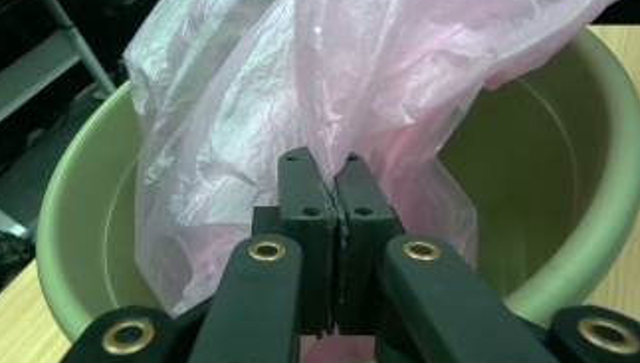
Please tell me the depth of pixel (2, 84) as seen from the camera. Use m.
About 1.614 m.
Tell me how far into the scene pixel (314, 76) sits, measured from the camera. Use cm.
Estimated at 11.8 cm.
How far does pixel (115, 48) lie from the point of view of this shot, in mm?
2044 mm, roughly.
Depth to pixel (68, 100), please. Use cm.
Looks like 199.0 cm.
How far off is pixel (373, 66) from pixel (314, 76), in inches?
Around 0.6 in, point to point.
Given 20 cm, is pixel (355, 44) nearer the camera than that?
yes
